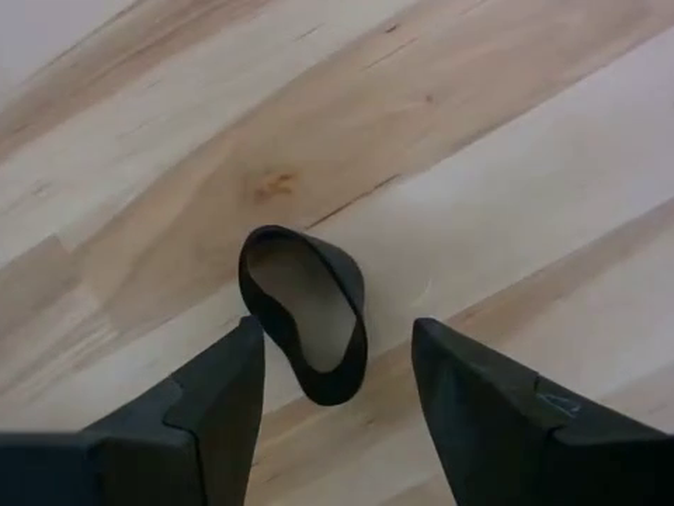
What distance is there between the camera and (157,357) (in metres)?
0.147

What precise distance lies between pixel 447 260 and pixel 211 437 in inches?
3.86

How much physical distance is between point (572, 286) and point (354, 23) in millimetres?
102

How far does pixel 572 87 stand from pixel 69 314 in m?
0.170

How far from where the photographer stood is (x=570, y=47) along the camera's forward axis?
133 mm

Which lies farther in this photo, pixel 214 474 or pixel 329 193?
pixel 329 193

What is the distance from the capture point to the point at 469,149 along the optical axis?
13.7cm

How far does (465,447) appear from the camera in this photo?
0.082 m

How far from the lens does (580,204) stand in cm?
14.1

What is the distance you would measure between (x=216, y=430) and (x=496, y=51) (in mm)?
124

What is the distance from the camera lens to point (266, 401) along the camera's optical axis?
0.150 metres

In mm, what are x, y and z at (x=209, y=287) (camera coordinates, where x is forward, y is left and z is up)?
(143, 41, -11)

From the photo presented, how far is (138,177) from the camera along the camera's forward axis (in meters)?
0.137

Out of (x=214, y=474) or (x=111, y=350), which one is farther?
(x=111, y=350)

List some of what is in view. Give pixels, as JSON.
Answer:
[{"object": "black rubber band", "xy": [302, 309]}]

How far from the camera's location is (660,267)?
14.5 cm

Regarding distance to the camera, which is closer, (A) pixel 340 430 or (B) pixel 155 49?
(B) pixel 155 49

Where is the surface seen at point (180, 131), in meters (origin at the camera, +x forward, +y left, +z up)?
(0.135, 0.048, 0.037)
